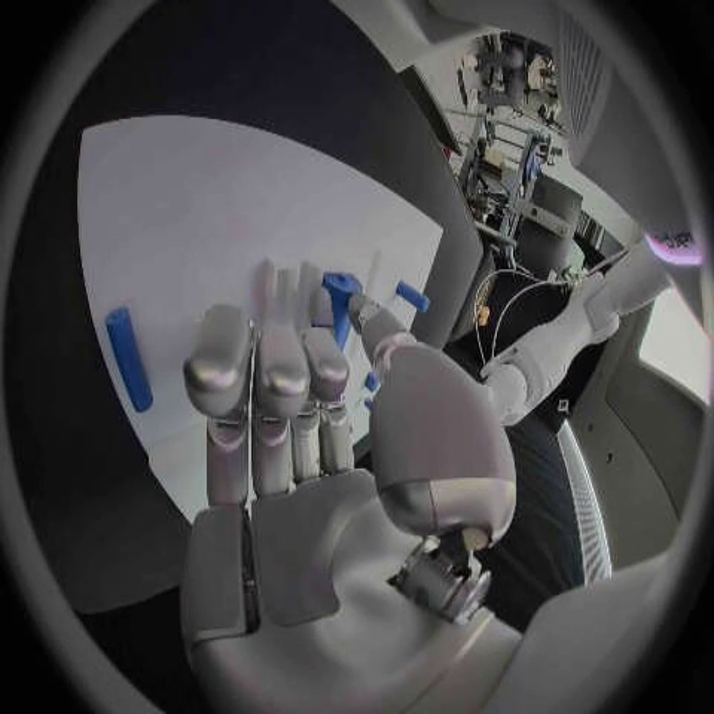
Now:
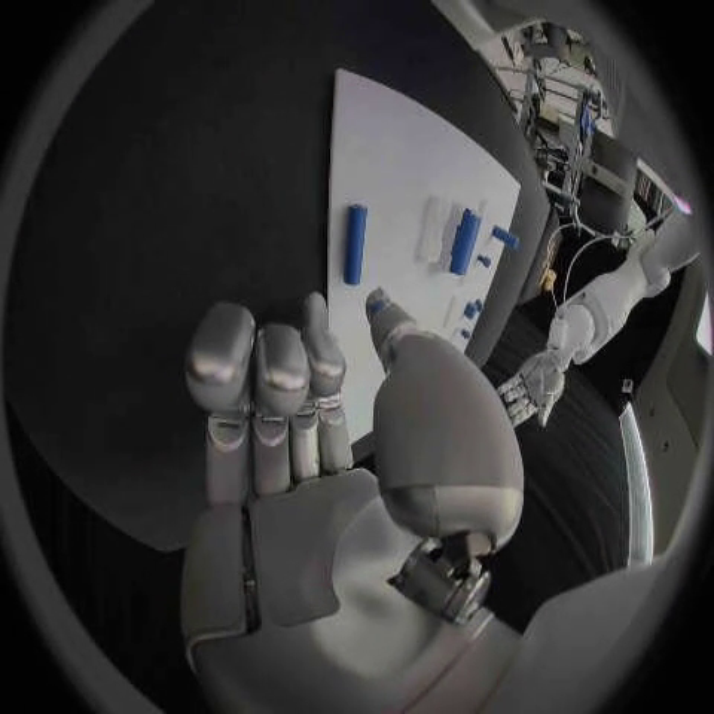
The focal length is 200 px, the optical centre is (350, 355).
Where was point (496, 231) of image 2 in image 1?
[402, 288]
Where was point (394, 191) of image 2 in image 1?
[191, 269]
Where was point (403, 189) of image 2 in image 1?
[208, 263]
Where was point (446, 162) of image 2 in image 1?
[297, 204]
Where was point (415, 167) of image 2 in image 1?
[228, 223]
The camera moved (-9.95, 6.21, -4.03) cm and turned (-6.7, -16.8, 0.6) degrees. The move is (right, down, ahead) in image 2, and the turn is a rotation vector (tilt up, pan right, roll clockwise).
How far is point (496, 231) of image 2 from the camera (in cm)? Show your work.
In image 1: (402, 288)
Lens distortion: too large to triangulate
Depth ≈ 24.0 cm
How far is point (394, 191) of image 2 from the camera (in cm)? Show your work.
In image 1: (191, 269)
Lens distortion: too large to triangulate
Depth ≈ 14.6 cm
